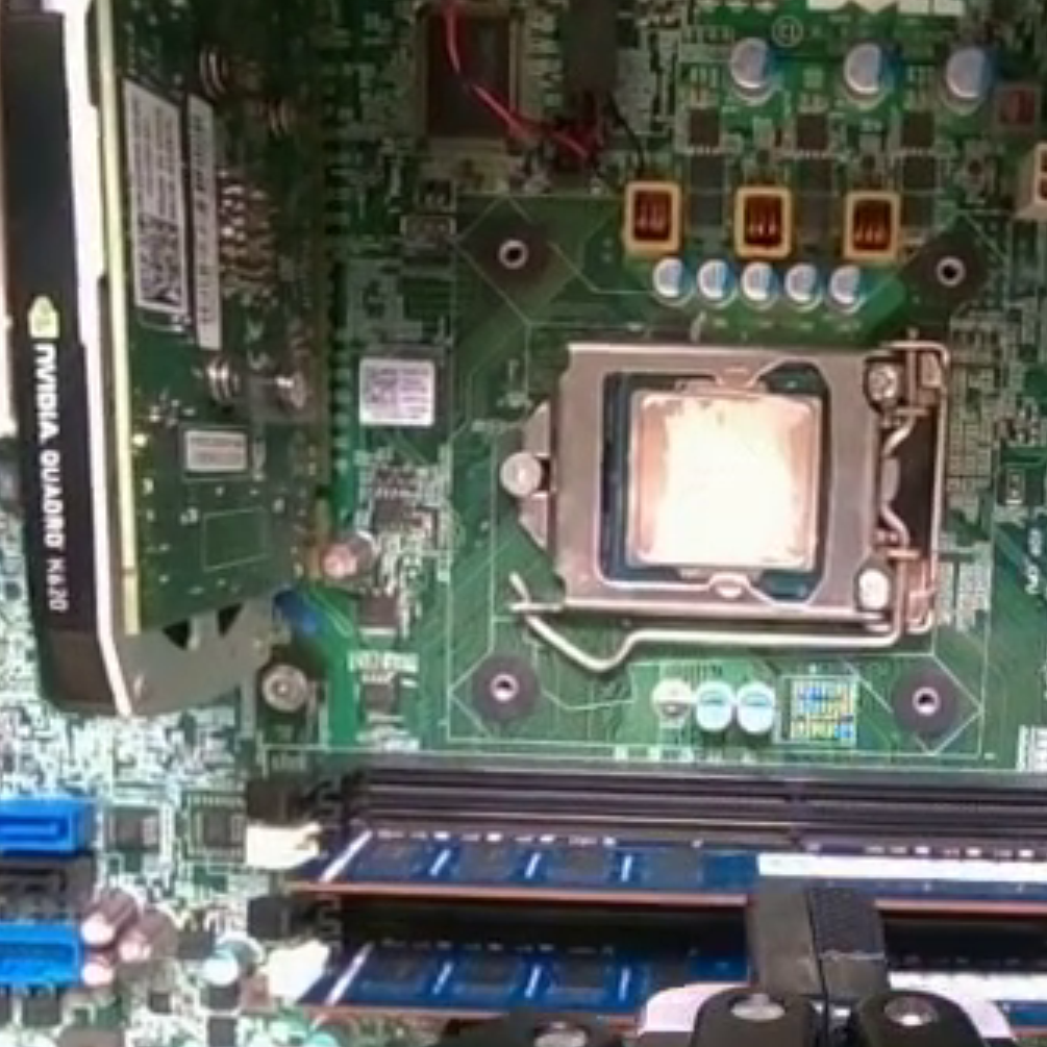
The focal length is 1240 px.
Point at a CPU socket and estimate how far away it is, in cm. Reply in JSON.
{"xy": [732, 485], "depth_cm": 21.2}
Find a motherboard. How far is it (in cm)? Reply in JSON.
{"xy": [545, 320], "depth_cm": 21.2}
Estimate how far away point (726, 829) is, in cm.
21.8
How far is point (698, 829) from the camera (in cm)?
21.8
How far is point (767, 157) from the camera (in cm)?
20.9
